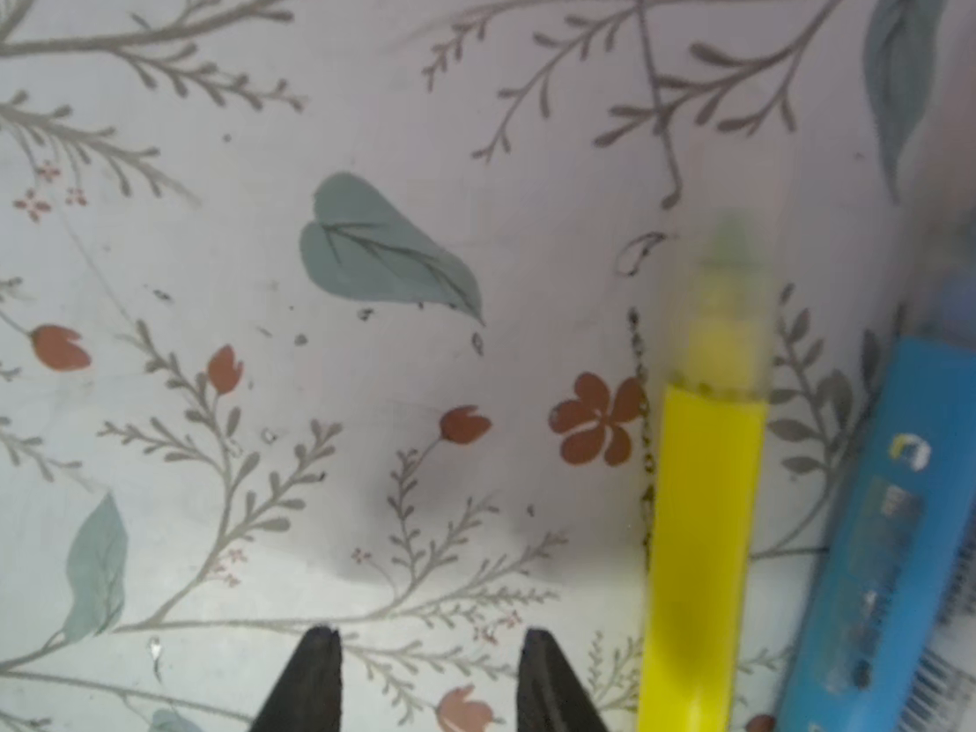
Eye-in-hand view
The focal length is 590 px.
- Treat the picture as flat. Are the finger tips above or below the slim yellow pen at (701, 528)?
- In the picture, the finger tips are below the slim yellow pen at (701, 528).
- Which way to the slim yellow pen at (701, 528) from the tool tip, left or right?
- Hmm, right.
